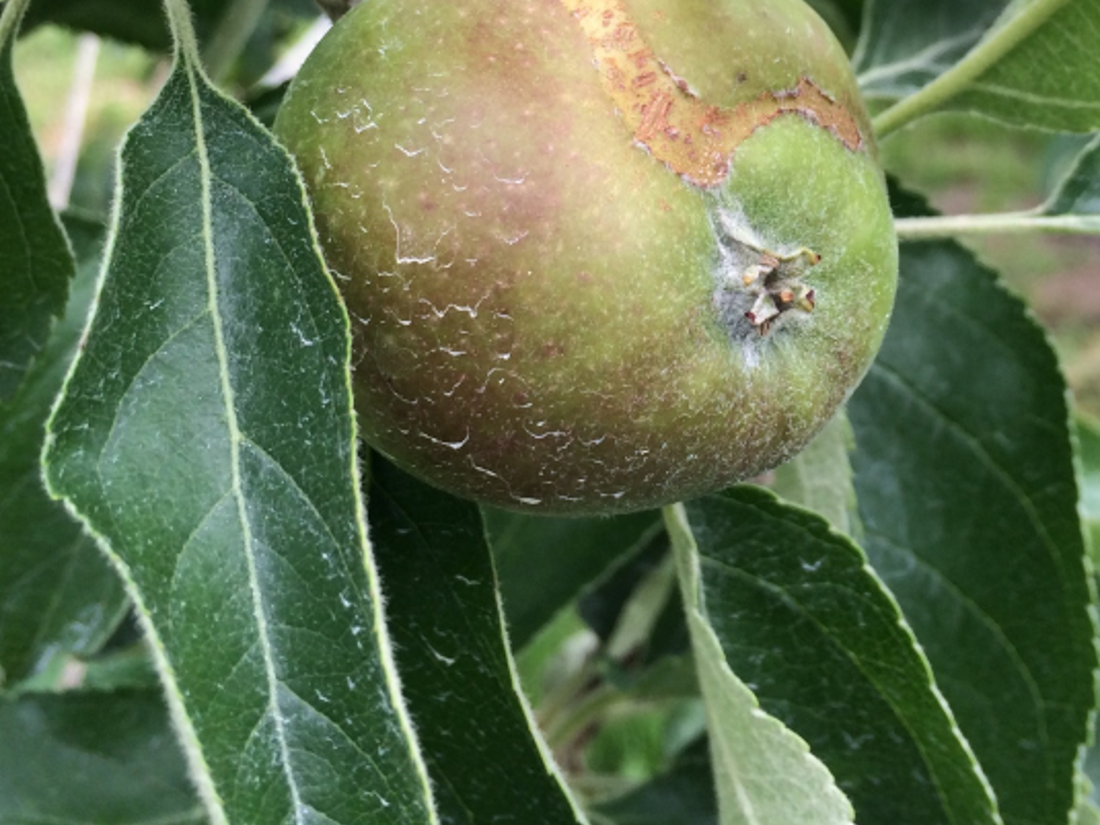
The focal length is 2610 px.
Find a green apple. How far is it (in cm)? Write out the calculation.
Pixel: (593, 217)
Edges: (352, 13), (827, 414)
Apparent size = √((827 - 352)² + (414 - 13)²) = 622 px
Real size ≈ 4.3 cm
Distance = focal length · real size / apparent size = 2610 · 4.3 / 622 = 18.0 cm
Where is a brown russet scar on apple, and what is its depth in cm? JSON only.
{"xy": [661, 85], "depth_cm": 18.3}
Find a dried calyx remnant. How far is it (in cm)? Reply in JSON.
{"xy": [759, 280], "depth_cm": 18.3}
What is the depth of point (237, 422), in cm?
18.3
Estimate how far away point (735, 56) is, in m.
0.187
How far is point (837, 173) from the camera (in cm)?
19.1
